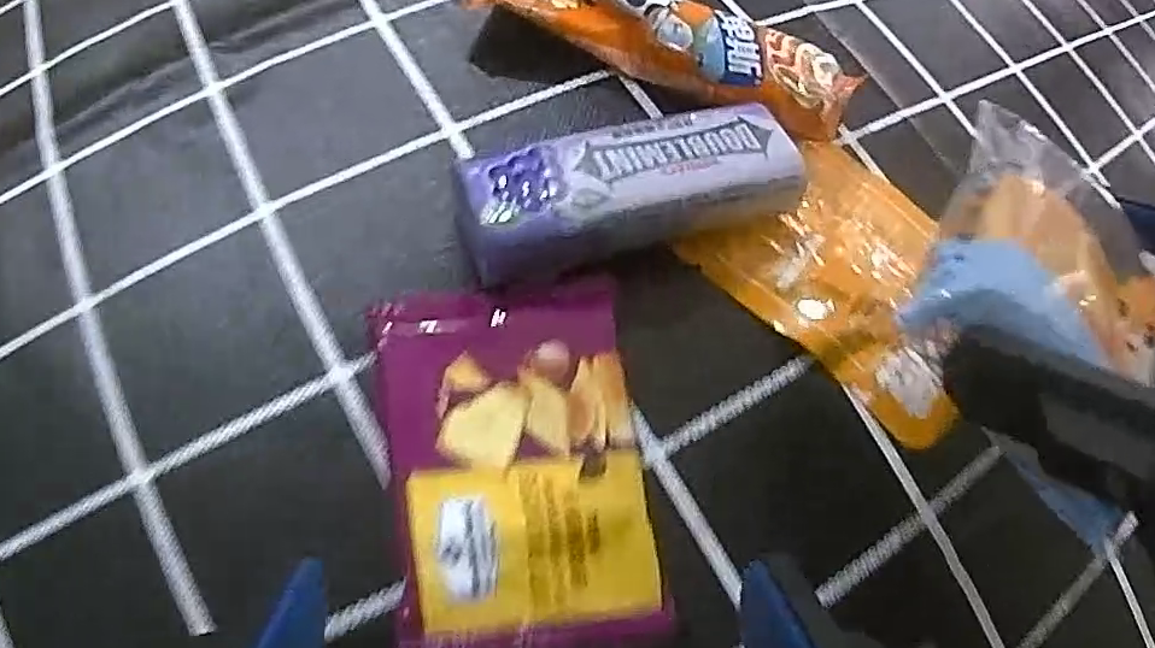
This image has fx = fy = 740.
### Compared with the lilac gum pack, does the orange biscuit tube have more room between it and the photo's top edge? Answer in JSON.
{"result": "no"}

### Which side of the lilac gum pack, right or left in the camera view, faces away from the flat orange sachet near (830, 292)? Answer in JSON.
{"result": "left"}

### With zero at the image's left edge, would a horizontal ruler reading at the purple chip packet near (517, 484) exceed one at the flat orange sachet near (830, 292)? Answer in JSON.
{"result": "no"}

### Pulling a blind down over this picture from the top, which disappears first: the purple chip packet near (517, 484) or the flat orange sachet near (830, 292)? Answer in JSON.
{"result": "the flat orange sachet"}

